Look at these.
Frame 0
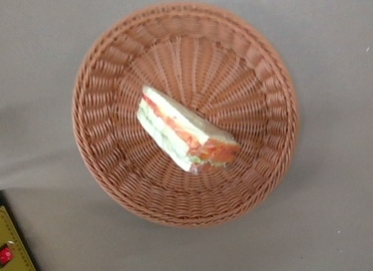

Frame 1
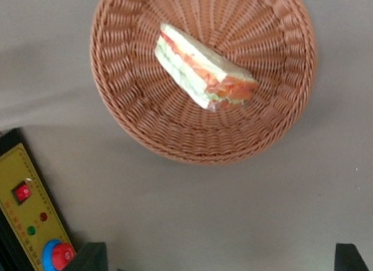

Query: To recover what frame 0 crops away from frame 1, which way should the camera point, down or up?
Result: Down.
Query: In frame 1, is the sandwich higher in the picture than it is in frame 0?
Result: Yes.
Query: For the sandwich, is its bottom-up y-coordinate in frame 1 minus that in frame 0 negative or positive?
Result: Positive.
